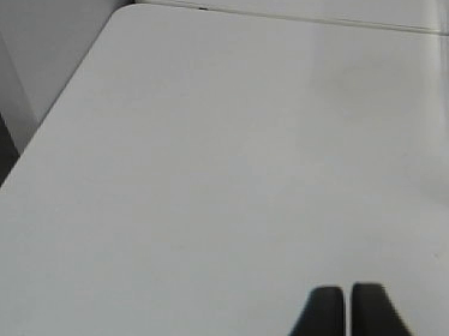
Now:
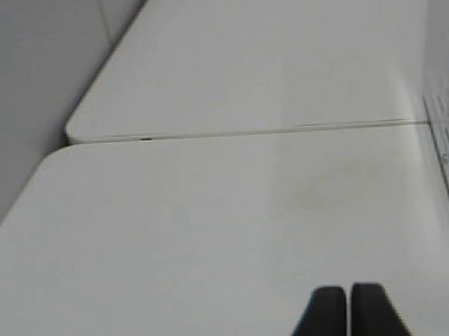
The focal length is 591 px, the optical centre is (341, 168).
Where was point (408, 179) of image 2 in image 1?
[425, 81]
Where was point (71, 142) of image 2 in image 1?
[137, 0]
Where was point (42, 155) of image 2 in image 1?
[113, 9]
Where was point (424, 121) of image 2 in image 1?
[447, 33]
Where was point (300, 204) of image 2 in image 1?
[331, 87]
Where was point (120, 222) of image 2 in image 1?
[179, 78]
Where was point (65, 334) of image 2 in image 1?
[136, 157]
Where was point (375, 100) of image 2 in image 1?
[407, 6]
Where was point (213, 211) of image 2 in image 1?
[257, 82]
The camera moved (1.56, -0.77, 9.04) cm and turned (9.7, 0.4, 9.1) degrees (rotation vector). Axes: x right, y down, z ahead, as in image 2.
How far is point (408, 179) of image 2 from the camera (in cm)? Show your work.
Match in image 1: (425, 81)
Lens distortion: small
Corrected for the turn = (425, 81) rotated by (-9.7, -0.4, -9.1) degrees = (413, 170)
Parallax in y = 170 - 179 = -9 px, too small to triangulate
Depth by eye ≈ 49.7 cm
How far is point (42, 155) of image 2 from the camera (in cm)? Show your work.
Match in image 1: (113, 9)
Lens distortion: small
Corrected for the turn = (113, 9) rotated by (-9.7, -0.4, -9.1) degrees = (100, 149)
Parallax in x = 100 - 42 = 58 px
Pixels from centre = 100 - 341 = -241 px
Depth = (focal length * move right - pixels from centre * move ahead) / parallax = (591 * 1.56 - (-241) * 9.04) / 58 = (921.96 - (-2178.64)) / 58 = 3100.6 / 58 = 53.5 cm
